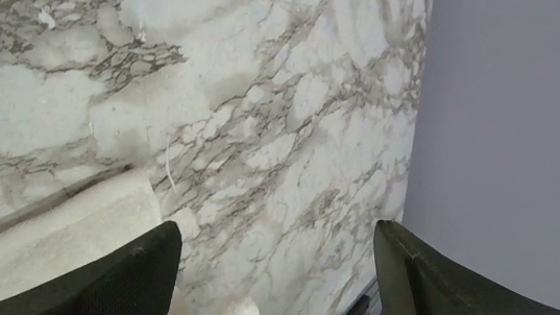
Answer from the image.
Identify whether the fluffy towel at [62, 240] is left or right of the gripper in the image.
left
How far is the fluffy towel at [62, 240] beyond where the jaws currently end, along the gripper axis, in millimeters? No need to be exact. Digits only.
43
